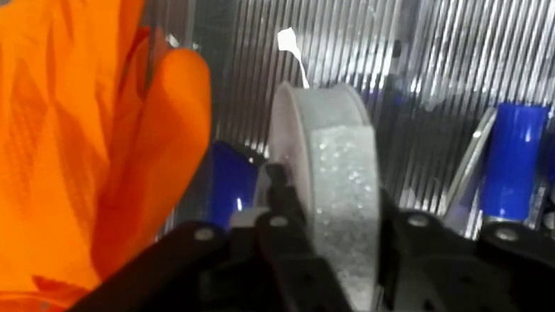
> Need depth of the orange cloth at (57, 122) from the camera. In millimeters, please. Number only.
138
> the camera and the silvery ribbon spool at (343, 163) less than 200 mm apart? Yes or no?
yes
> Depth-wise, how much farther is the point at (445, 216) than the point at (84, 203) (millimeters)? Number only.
95
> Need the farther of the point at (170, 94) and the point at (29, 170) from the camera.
point at (170, 94)
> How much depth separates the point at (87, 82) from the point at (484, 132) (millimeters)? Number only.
76
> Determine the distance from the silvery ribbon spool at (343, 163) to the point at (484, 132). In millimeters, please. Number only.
100
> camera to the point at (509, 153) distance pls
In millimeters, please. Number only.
211
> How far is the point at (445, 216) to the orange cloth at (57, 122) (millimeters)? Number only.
160
